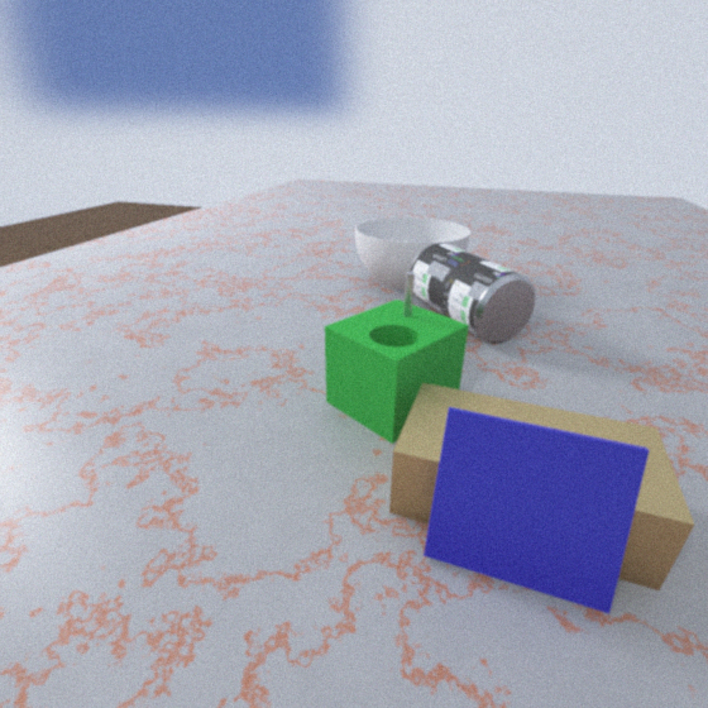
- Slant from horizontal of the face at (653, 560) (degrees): 90
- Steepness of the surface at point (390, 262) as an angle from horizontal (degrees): 74
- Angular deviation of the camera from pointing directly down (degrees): 62
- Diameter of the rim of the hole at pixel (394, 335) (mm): 32
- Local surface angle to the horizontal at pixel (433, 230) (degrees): 82
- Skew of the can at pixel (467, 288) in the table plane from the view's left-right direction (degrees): 67
